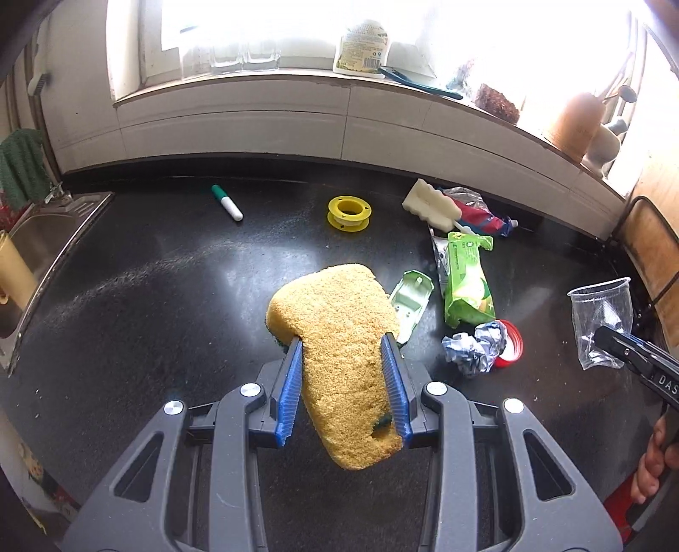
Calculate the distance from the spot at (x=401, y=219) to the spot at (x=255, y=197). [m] About 0.217m.
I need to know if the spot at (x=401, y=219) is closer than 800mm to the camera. Yep.
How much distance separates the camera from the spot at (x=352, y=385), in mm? About 113mm.
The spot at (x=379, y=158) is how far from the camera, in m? About 0.372m.
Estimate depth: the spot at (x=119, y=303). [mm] About 218mm.
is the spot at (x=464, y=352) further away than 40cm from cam Nope.
